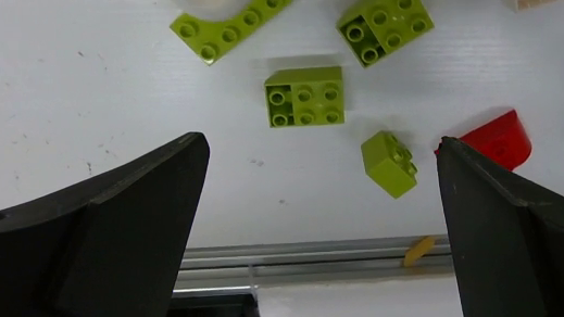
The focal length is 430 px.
**Would pushing the red lego at pixel x=492, y=139 to the right, as seen from the camera, move it toward the green legos?**
No

**If a robot misplaced the green legos onto the red lego at pixel x=492, y=139's location, which direction in the image fixes it, right or left?**
Left

